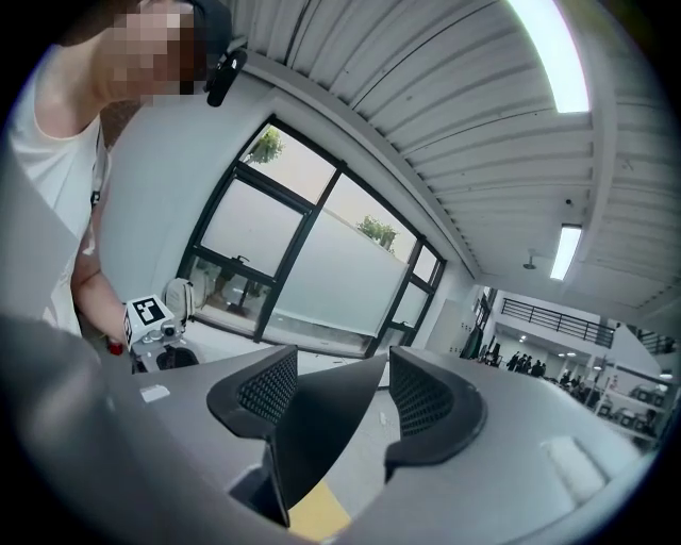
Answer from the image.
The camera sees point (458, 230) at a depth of 7.5 ft.
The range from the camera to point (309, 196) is 5.3 ft.
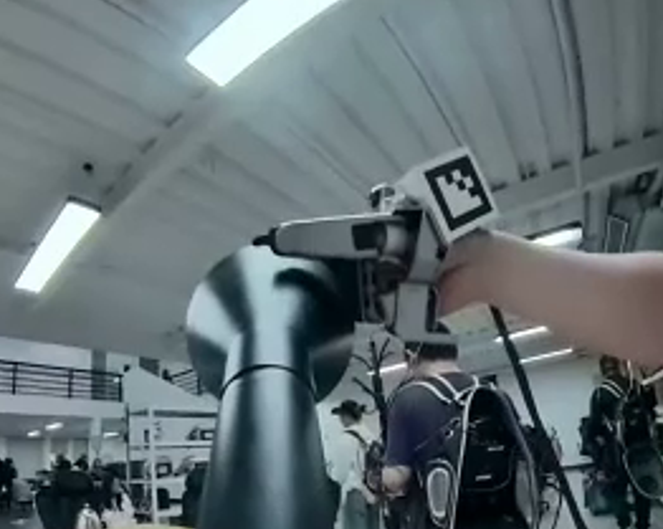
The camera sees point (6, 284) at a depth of 9.2 ft.
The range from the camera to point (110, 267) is 9.9 ft.
